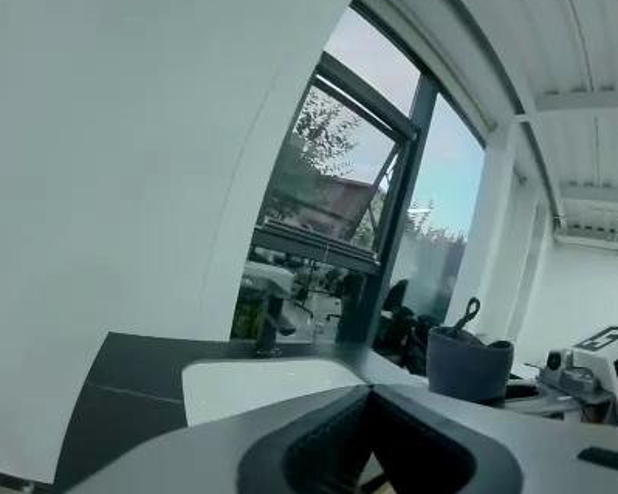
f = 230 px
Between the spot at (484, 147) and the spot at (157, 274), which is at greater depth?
spot at (484, 147)
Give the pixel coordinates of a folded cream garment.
No folded cream garment visible
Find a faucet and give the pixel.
(268, 329)
